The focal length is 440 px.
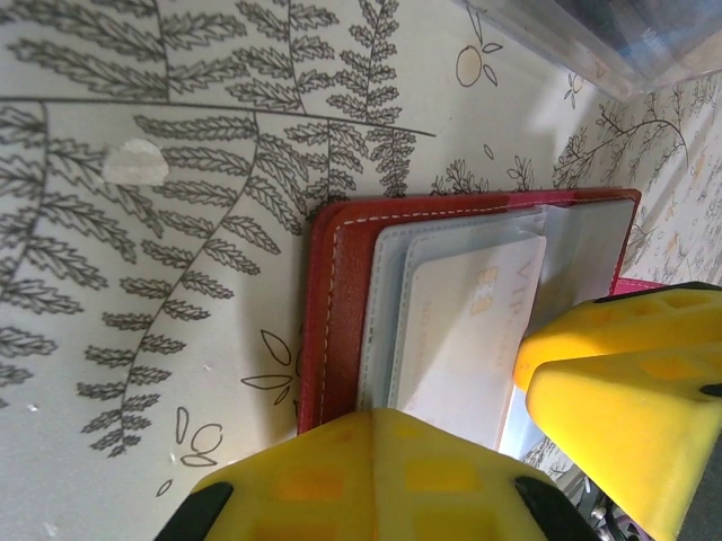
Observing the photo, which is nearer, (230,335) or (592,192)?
(230,335)

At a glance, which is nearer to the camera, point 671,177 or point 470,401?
point 470,401

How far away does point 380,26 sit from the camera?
0.072 meters

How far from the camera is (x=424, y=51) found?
0.081 m

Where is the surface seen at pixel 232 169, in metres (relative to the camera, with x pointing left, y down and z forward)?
(0.019, -0.015, 0.063)

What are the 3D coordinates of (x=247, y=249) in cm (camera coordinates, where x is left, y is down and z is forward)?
(1.8, -0.3, 6.9)

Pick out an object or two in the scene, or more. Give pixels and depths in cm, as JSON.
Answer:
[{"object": "pale card", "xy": [474, 338], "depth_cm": 11.3}]

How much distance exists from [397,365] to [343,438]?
0.023m

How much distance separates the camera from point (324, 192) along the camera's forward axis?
0.076 metres

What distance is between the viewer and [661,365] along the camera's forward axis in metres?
0.099

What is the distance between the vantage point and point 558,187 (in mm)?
137

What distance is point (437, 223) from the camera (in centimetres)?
9.1

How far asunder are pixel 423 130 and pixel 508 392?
91mm

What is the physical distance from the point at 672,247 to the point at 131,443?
31.2cm

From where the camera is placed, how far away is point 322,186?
7.5cm

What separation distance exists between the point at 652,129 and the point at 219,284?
0.621 feet

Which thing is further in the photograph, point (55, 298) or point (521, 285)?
point (521, 285)

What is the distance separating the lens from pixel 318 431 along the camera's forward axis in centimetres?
8.0
